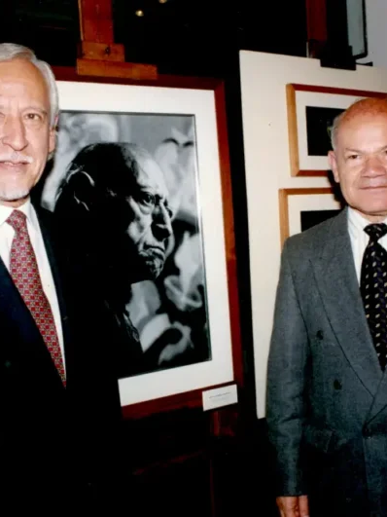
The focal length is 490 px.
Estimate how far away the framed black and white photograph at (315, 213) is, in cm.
178.8
